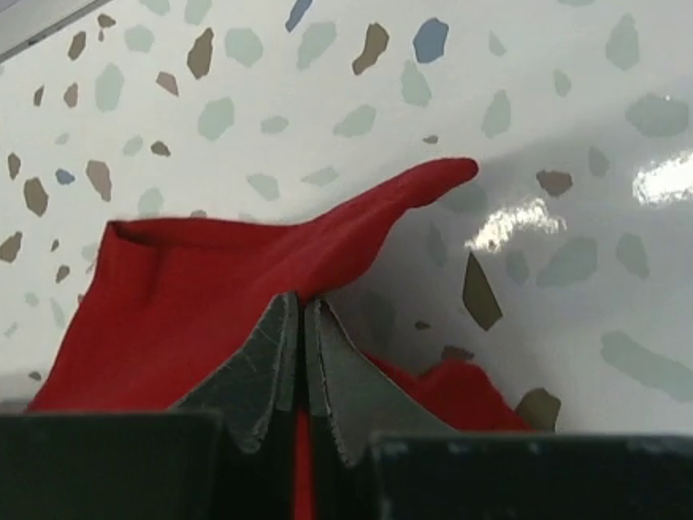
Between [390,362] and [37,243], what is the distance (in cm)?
18.0

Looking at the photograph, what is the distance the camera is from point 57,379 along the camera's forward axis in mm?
286

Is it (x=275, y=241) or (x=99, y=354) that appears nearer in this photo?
(x=275, y=241)

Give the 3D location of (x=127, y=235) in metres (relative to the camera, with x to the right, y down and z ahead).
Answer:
(-0.096, -0.011, 0.268)

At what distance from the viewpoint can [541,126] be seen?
211 mm

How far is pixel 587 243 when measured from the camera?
0.21 metres

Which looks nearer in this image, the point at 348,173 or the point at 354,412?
the point at 354,412

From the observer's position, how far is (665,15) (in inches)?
7.74

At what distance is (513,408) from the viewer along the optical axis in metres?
0.22

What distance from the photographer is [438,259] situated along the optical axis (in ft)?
0.74

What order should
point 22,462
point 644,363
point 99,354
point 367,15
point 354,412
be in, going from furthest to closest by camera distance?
point 99,354 → point 367,15 → point 644,363 → point 354,412 → point 22,462

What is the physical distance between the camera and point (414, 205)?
21.2 centimetres

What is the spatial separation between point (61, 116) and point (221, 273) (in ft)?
0.37

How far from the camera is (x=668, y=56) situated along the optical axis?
7.77 inches

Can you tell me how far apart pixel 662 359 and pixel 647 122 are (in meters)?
0.07

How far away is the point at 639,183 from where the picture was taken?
20.3 centimetres

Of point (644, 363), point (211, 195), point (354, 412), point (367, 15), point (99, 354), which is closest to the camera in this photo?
point (354, 412)

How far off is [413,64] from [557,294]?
0.10 metres

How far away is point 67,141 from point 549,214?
21.3 centimetres

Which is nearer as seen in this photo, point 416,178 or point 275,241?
point 416,178

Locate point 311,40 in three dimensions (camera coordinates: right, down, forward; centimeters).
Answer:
(-1.3, -8.4, 23.6)

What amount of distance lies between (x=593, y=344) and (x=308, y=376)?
0.14 meters

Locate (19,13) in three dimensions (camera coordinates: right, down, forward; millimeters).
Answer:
(-157, -119, 285)
